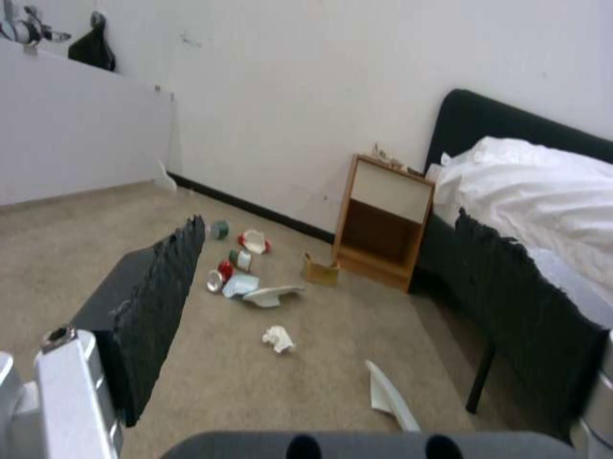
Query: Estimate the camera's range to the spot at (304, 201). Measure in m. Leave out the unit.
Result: 1.882
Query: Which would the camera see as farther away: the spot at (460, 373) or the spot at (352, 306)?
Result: spot at (352, 306)
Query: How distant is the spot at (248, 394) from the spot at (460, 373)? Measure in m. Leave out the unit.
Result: 0.766
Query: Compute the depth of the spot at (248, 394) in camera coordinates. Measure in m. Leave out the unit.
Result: 0.712
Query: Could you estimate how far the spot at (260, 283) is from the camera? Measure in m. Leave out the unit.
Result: 1.185
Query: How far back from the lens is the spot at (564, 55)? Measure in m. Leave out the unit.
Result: 1.620
